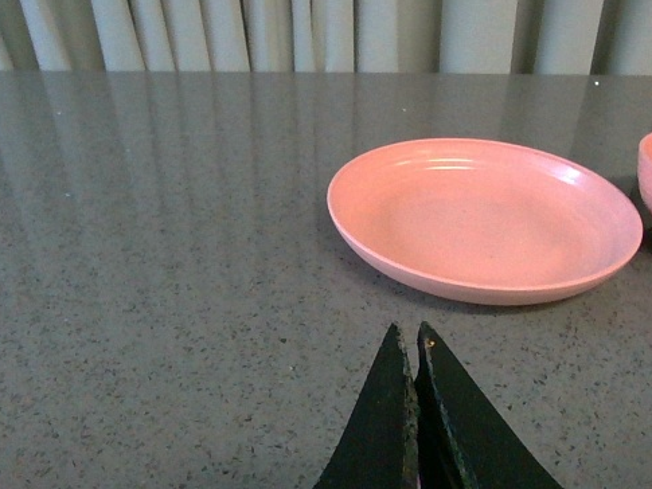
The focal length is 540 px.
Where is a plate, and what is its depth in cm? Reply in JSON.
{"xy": [485, 218], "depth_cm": 36.5}
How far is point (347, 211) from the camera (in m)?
0.344
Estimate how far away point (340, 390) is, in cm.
23.9
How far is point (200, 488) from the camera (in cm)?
19.8
